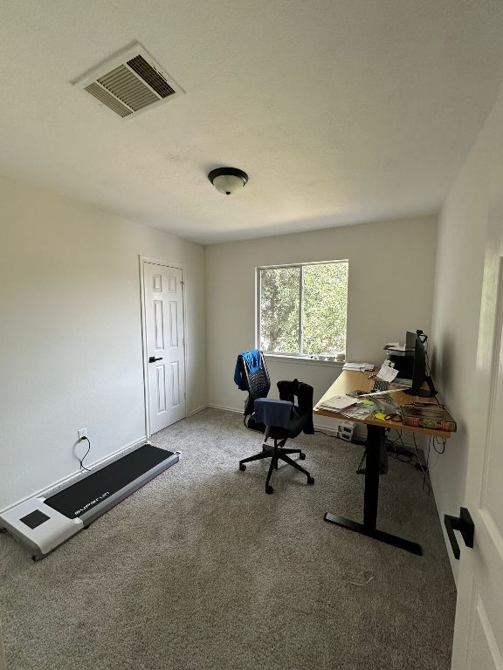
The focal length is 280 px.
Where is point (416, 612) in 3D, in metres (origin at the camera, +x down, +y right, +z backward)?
(1.42, 0.85, -1.41)

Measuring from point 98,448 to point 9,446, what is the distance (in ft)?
2.61

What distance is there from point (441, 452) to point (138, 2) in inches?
116

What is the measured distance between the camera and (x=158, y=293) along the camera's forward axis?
11.3ft

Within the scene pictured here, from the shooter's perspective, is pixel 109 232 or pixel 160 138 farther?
pixel 109 232

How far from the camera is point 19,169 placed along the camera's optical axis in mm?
1964

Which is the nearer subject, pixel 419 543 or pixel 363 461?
pixel 419 543

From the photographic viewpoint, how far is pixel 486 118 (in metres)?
1.38

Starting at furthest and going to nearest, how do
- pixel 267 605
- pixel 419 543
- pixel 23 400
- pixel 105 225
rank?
pixel 105 225, pixel 23 400, pixel 419 543, pixel 267 605

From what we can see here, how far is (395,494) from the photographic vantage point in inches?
90.9

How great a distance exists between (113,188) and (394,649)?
3.34 meters

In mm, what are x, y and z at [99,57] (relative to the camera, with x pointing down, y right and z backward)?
(-1101, -600, -1094)

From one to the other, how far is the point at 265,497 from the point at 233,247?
10.4ft

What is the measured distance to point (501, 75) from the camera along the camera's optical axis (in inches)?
44.5

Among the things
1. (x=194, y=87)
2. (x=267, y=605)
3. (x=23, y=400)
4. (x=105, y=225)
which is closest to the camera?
(x=194, y=87)

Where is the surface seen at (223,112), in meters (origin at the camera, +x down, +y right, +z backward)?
(-1.12, -0.14, -1.39)

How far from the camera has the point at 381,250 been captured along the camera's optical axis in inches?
124

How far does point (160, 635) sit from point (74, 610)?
50 cm

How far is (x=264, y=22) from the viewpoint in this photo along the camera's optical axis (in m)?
0.95

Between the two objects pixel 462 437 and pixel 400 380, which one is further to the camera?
pixel 400 380

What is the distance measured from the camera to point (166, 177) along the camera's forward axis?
2.06 m

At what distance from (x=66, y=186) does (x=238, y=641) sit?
3.16 m

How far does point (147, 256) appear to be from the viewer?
326cm
